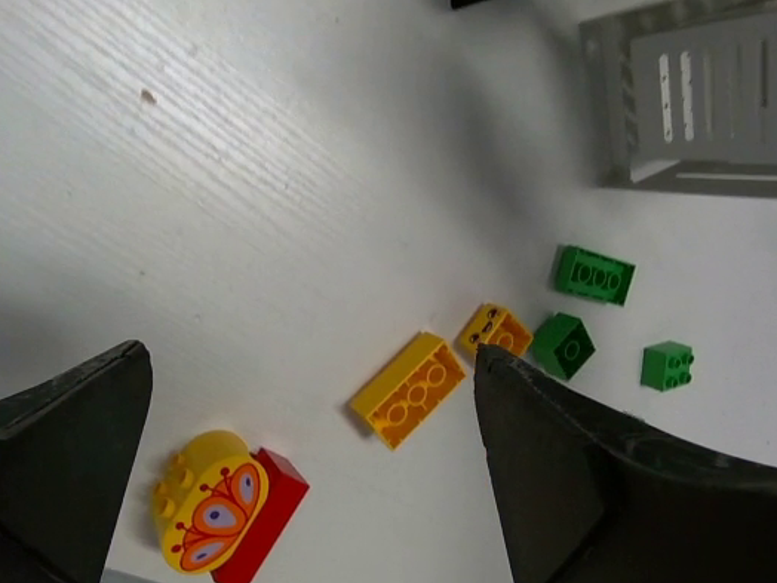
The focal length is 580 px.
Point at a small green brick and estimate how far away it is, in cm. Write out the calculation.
Location: (666, 362)
Edge pixels: (665, 391), (669, 342)
Size in the image = √((669 - 665)² + (391 - 342)²) = 49 px
True size ≈ 3.8 cm
Depth = focal length × true size / size in the image = 580 × 3.8 / 49 = 45.0 cm
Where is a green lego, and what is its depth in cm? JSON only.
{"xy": [565, 347], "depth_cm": 38.3}
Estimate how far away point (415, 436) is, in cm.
36.7
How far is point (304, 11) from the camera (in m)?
0.279
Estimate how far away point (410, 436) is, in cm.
36.5
